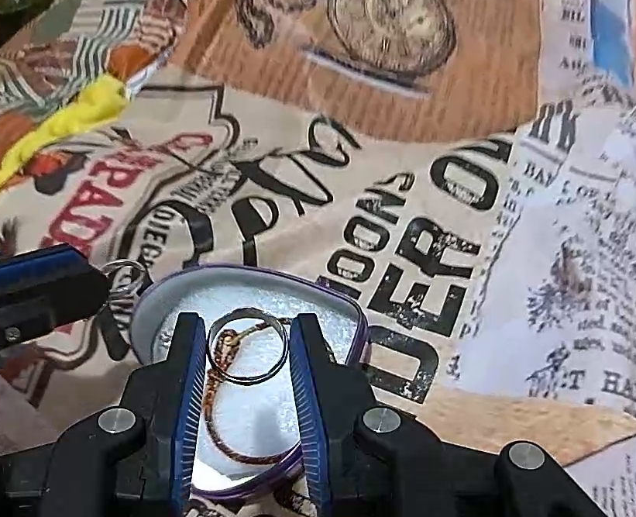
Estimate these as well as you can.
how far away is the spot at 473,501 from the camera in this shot About 0.071 m
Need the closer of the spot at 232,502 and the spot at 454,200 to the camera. The spot at 232,502
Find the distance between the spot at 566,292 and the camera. About 0.205 m
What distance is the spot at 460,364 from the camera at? About 0.200 m
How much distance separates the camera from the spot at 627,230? About 0.230 m
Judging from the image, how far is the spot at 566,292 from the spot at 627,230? About 0.070 m
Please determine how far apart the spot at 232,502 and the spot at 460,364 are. About 0.113 m
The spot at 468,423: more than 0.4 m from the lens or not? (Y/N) N
